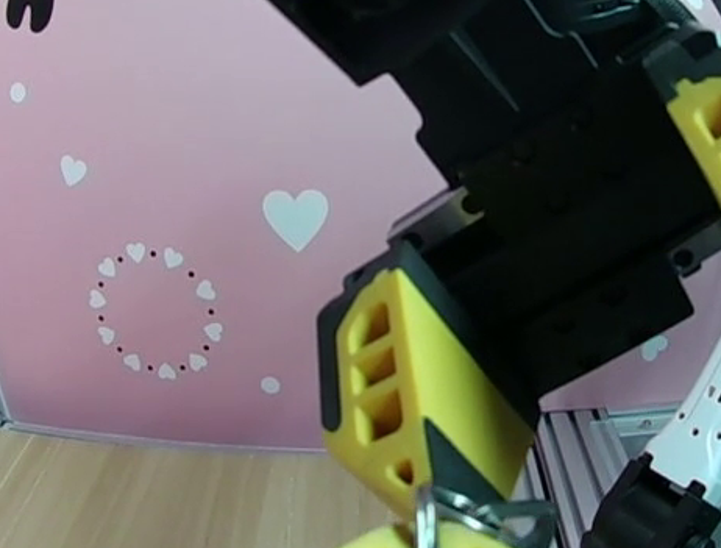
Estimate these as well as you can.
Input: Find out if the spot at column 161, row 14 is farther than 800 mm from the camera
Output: No
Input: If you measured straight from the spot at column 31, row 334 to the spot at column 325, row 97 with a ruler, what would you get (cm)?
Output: 49.1
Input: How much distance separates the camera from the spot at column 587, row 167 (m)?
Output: 0.149
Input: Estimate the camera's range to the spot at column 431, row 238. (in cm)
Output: 17.3
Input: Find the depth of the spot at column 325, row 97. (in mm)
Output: 627
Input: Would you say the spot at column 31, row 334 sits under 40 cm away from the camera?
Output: No
